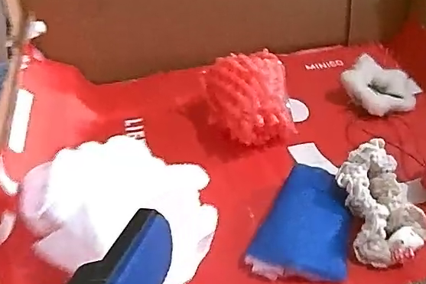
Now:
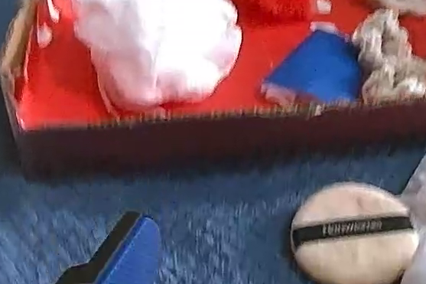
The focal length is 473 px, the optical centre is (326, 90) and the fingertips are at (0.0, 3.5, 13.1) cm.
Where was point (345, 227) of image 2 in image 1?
out of view
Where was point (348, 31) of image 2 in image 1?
[330, 157]
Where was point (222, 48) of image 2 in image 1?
[199, 232]
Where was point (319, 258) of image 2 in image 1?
out of view
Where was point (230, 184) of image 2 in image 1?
out of view
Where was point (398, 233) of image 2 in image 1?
out of view
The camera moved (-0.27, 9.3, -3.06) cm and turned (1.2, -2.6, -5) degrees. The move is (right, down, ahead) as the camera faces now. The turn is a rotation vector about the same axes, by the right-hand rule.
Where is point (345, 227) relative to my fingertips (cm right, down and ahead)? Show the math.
Same point in image 1: out of view, so can't triangulate
Depth ≈ 19.5 cm
Right of the camera ≈ 0.8 cm
Down from the camera ≈ 5.8 cm
From the fingertips = (right, down, depth) - fingertips = (0.8, 5.8, 19.5) - (0.0, 3.5, 13.1) = (0.8, 2.3, 6.4) cm
Between the fingers? no
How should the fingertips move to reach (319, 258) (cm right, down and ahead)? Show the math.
Same point in image 1: out of view, so can't triangulate
Depth ≈ 18.1 cm
Right of the camera ≈ -0.3 cm
Down from the camera ≈ 6.7 cm
From the fingertips = (right, down, depth) - fingertips = (-0.3, 6.7, 18.1) - (0.0, 3.5, 13.1) = (-0.3, 3.2, 5.0) cm
Between the fingers? no
